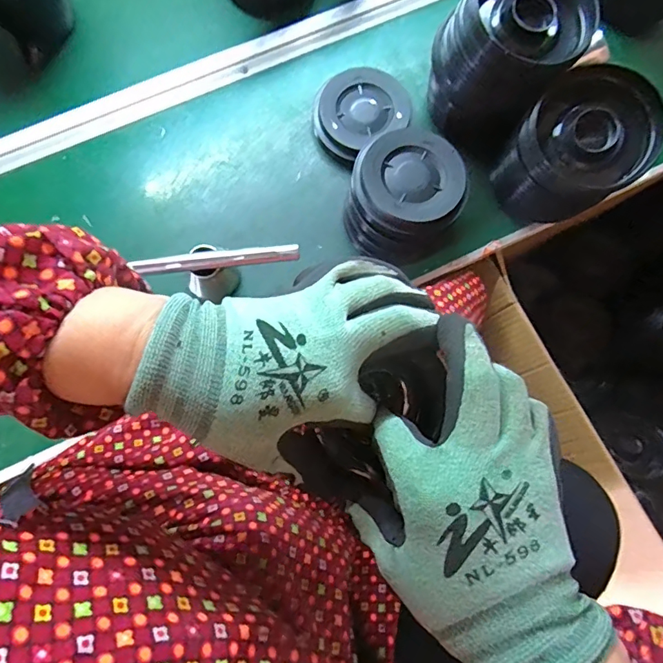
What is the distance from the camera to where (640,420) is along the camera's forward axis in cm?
75.0

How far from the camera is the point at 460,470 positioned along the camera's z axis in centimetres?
20.9

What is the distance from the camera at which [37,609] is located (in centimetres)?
19.8

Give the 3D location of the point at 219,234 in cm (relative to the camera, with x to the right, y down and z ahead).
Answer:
(-13.5, -11.7, 56.4)

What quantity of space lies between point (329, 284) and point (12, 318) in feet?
0.478

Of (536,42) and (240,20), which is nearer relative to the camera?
(536,42)

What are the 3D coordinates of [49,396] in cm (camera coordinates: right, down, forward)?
(-13.7, 3.2, 22.8)

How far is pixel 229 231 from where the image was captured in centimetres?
56.5

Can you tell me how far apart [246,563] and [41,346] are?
0.197 meters

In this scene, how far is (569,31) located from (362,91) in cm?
22.5

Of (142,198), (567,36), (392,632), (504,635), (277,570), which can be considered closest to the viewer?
(504,635)

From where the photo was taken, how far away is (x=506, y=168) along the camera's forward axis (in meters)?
0.550

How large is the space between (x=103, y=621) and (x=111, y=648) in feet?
0.040

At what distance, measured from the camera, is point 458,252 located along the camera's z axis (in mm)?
564

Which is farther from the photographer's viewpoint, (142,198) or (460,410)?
(142,198)

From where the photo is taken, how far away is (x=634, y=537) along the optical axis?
0.558 m

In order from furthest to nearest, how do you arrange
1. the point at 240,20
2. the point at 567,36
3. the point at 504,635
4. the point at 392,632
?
the point at 240,20, the point at 567,36, the point at 392,632, the point at 504,635

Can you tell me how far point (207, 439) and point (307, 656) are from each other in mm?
150

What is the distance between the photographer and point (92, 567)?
22.7cm

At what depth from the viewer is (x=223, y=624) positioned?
240 millimetres

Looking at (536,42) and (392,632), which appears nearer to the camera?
(392,632)

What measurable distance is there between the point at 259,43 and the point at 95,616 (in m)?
0.630

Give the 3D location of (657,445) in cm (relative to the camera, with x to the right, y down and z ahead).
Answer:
(50.9, 17.9, 73.1)
